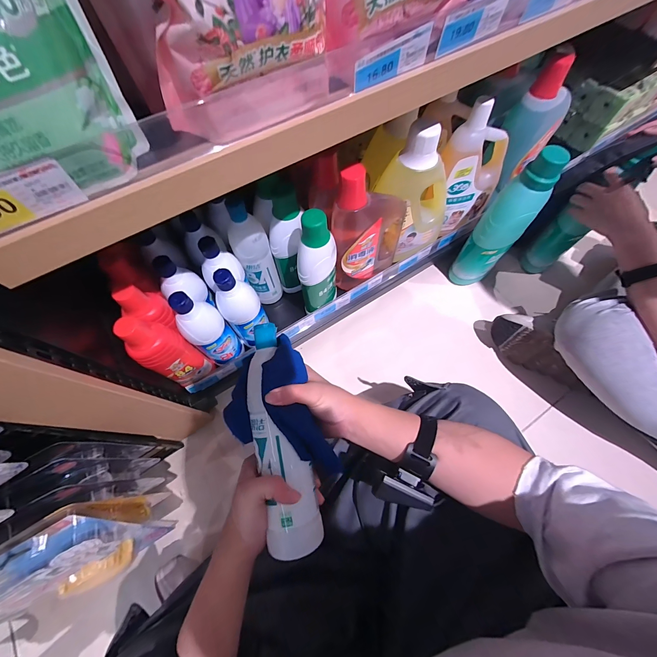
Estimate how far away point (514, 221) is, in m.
0.586
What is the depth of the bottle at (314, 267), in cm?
52.4
